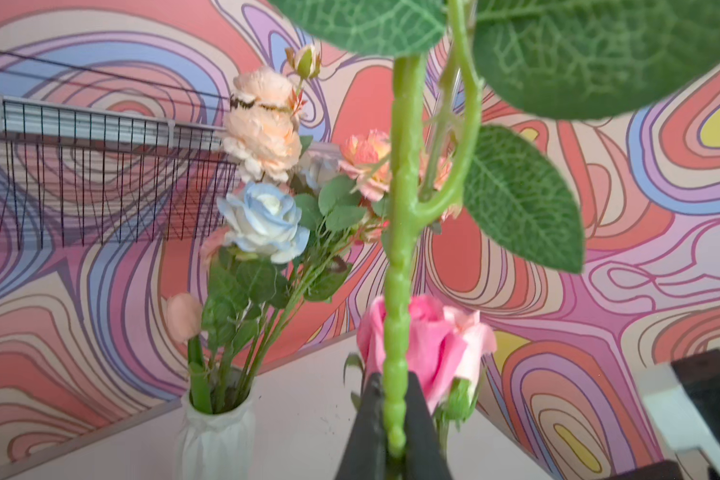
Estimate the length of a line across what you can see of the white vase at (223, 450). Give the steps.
Actual size ≈ 7.4 cm
Endpoints: (177, 447), (252, 453)
Size in the image = √((252 - 177)² + (453 - 447)²) = 75 px
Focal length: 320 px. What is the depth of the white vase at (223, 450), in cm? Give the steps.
Depth = focal length × actual size / size in the image = 320 × 7.4 / 75 = 31.6 cm
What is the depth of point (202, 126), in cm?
45.1
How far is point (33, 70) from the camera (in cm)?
36.1
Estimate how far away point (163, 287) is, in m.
0.530
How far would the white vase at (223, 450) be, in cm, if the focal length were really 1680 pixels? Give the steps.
Depth = focal length × actual size / size in the image = 1680 × 7.4 / 75 = 165.8 cm
